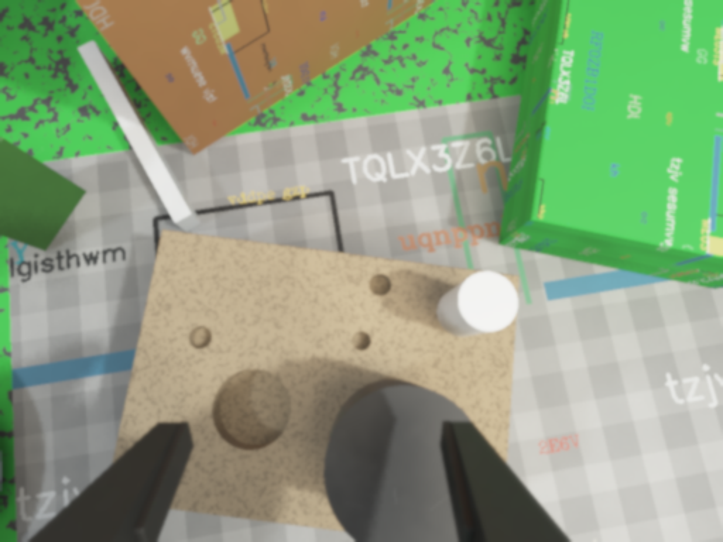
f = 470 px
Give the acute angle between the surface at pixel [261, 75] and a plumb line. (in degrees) approximately 0°
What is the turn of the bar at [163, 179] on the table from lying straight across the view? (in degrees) approximately 59°
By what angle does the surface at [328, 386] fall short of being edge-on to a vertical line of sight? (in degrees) approximately 90°
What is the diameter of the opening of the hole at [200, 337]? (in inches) approximately 0.4 inches
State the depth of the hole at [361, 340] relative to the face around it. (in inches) approximately 0.3 inches
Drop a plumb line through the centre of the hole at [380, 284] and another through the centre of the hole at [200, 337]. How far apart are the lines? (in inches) approximately 3.0 inches
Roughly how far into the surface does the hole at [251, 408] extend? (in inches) approximately 0.5 inches
